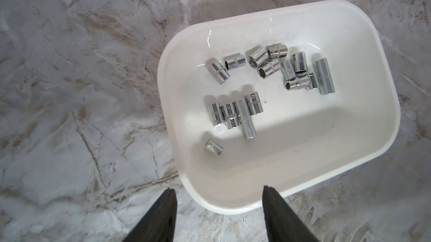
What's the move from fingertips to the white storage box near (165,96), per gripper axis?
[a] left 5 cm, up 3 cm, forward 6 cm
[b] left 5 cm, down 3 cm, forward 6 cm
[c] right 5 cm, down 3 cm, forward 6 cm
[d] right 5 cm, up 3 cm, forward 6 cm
[a]
